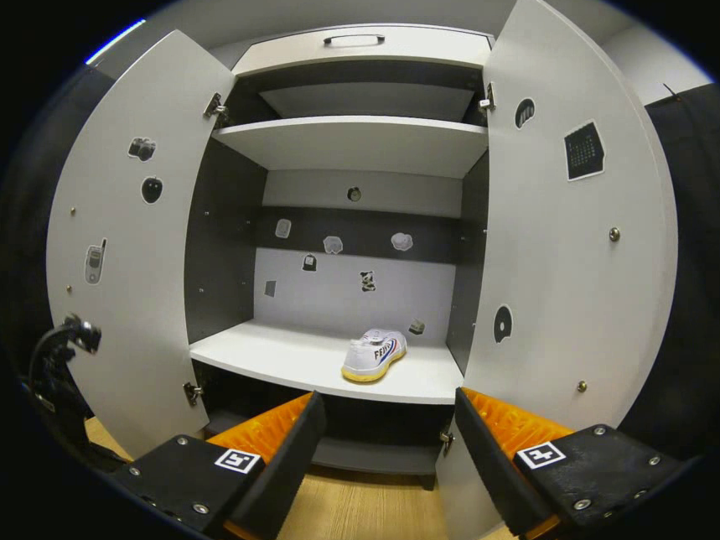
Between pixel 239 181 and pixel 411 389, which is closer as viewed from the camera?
pixel 411 389

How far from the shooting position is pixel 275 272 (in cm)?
69.8

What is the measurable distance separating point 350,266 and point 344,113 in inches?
18.53

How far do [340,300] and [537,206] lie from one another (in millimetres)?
555

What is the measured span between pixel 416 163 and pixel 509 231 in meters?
0.386

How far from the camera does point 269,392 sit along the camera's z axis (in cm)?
61.7

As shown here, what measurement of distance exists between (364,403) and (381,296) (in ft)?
1.095

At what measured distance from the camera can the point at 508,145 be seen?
0.240 metres

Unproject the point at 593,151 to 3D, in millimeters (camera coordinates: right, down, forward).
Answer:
(137, -82, 97)

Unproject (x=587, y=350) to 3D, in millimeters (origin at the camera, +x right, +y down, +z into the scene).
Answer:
(127, 52, 103)

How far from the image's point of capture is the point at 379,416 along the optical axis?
0.569m

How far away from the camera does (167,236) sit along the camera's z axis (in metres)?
0.350

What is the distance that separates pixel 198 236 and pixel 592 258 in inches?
22.12

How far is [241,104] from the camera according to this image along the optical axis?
1.447ft

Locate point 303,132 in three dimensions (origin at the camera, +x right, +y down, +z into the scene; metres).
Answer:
(-0.108, -0.283, 0.420)

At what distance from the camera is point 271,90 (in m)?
0.463

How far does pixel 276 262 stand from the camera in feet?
2.284

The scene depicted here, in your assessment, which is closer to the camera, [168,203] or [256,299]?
[168,203]

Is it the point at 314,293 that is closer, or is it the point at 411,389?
the point at 411,389

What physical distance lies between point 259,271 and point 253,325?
0.169 meters

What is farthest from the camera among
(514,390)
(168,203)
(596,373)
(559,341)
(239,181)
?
(239,181)

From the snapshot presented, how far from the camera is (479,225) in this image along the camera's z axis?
0.436 metres

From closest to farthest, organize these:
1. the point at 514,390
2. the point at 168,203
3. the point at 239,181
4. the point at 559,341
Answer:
the point at 559,341 → the point at 514,390 → the point at 168,203 → the point at 239,181
